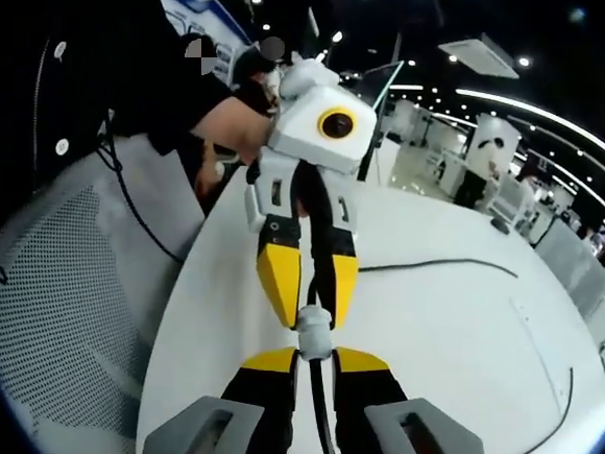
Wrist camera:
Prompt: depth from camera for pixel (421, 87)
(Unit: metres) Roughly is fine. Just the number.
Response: 4.08

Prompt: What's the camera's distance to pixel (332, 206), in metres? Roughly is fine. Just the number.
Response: 0.16

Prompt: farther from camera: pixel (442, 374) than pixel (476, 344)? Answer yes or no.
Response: no

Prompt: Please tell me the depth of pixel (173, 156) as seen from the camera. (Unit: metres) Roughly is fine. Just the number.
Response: 0.29

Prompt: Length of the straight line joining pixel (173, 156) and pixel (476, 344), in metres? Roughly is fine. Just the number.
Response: 0.52

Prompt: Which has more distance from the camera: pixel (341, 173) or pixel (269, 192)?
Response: pixel (341, 173)

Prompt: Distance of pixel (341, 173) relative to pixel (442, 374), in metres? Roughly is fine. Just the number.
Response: 0.24

